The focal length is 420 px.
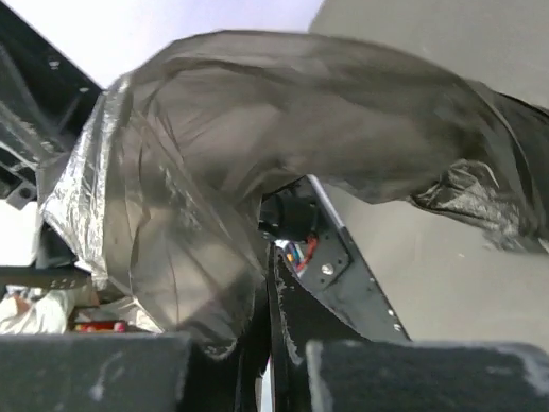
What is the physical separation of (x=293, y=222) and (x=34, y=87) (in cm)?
38.4

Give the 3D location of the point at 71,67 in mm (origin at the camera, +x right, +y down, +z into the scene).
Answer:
(-105, -72, 214)

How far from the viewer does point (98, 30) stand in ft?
1.983

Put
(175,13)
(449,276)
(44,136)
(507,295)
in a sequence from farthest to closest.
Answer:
(175,13) → (449,276) → (507,295) → (44,136)

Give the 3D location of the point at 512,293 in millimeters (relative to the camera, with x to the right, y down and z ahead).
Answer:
(207, 76, 359)

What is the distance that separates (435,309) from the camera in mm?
418

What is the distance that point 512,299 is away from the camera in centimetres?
35.8

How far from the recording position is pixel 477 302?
38.4 centimetres

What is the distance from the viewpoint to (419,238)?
44.3cm

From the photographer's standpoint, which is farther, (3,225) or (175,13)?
(175,13)

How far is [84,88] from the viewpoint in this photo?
21.4 cm

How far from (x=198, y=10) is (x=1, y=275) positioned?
0.456 meters

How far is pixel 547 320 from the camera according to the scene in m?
0.334

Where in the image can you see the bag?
(258,141)

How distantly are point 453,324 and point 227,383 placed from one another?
0.408 m

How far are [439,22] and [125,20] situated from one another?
0.437 metres

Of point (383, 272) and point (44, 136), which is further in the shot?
point (383, 272)

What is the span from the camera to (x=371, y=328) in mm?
480
